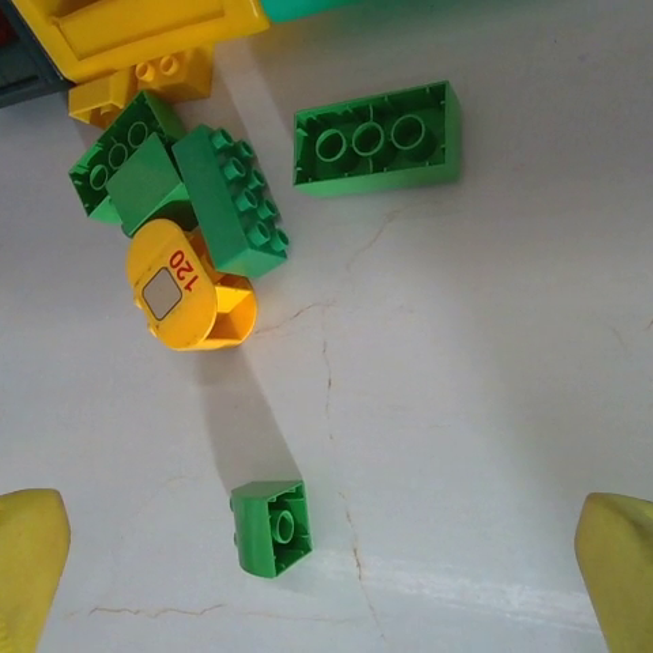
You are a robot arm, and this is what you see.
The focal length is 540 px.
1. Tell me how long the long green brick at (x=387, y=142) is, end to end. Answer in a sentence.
I'd say 6.6 centimeters.
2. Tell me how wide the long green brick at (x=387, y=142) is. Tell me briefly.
About 3.5 centimeters, judging by the image.
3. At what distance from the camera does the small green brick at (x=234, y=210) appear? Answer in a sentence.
I'd say 22.1 centimeters.
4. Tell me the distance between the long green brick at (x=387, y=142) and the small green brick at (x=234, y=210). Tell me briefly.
6.7 centimeters
